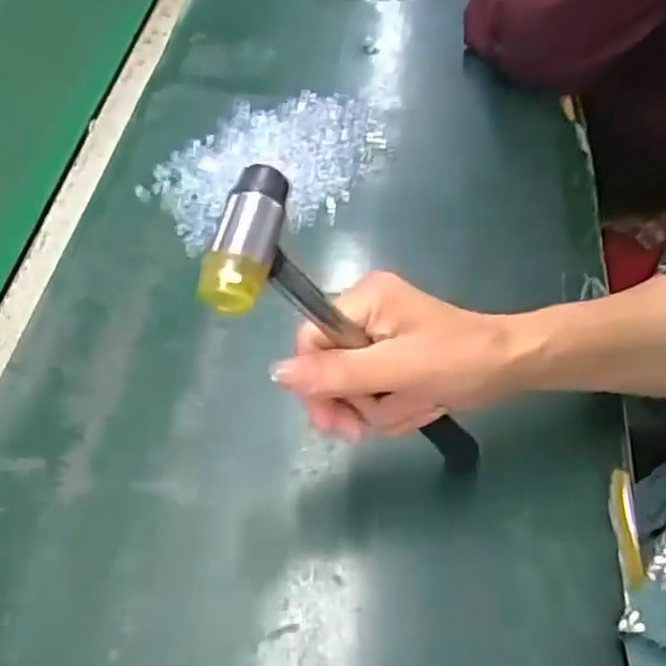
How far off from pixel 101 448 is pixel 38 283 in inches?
6.14

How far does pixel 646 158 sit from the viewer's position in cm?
72.1

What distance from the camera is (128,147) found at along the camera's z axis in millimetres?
584

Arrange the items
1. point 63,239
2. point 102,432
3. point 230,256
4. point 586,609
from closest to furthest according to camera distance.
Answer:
point 230,256 → point 586,609 → point 102,432 → point 63,239

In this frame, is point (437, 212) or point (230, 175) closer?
point (230, 175)

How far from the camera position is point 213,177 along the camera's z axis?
538mm

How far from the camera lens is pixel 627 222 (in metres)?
0.872

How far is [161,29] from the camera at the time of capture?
0.688 m

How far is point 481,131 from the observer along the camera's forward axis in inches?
24.98

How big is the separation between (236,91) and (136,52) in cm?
12.7

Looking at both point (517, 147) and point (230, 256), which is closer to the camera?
point (230, 256)

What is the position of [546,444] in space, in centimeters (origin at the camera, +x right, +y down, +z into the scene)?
(14.1, 7.3, 44.6)

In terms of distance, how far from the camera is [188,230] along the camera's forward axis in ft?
1.705

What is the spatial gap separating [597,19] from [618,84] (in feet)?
0.271

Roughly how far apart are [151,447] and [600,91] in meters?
0.510

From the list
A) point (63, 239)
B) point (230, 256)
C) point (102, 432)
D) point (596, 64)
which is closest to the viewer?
point (230, 256)

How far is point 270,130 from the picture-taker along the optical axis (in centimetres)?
56.7

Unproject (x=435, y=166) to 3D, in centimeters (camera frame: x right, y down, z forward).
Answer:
(10.0, -16.2, 65.0)

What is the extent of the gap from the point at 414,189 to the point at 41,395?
1.311ft

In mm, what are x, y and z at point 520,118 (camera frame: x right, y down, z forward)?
(179, -204, 635)

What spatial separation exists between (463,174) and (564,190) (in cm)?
11.5

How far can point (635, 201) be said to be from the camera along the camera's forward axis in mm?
782
